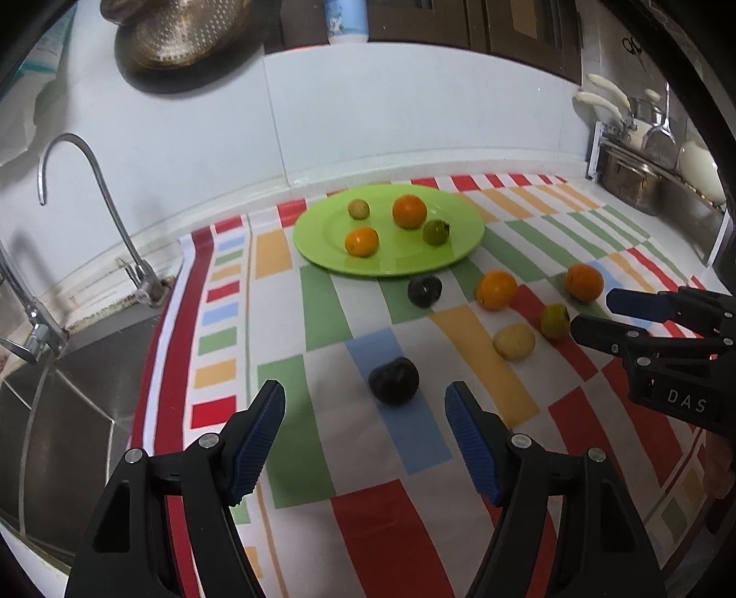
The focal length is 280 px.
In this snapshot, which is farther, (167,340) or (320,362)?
(167,340)

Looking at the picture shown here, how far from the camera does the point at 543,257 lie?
26.8cm

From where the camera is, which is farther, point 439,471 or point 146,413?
point 146,413

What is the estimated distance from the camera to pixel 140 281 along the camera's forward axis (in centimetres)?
28.0

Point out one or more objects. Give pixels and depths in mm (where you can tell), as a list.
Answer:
- green-yellow fruit (554, 320): 178 mm
- green plate (460, 215): 315 mm
- pale yellow fruit (514, 342): 173 mm
- dark plum (393, 380): 161 mm
- steel sink (69, 395)
- colander (180, 32)

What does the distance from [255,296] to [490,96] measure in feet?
1.61

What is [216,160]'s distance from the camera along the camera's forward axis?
31.0cm

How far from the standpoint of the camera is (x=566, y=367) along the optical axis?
0.17m

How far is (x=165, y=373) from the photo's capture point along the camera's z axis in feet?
0.67

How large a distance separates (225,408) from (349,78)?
41.3 cm

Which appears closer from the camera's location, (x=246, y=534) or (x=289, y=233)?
(x=246, y=534)

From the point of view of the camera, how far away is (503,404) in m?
0.16

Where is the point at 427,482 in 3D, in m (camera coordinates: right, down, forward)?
(0.035, 0.094, 0.134)

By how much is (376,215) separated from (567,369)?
28.3 cm

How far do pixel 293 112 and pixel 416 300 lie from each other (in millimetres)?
306

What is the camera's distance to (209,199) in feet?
1.12

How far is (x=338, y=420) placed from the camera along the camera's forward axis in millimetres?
168

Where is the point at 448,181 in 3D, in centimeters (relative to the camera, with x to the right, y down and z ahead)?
(13.8, -21.7, 41.7)
